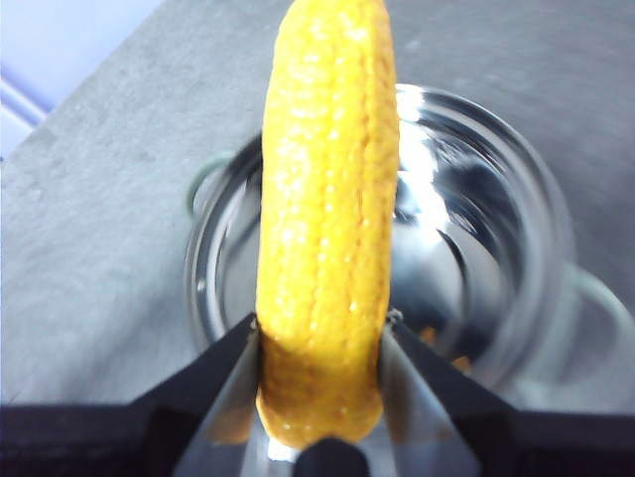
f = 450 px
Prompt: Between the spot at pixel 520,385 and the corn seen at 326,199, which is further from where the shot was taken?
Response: The spot at pixel 520,385

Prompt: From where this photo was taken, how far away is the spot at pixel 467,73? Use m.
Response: 0.465m

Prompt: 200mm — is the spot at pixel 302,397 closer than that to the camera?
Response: Yes

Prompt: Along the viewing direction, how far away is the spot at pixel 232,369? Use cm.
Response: 9.4cm

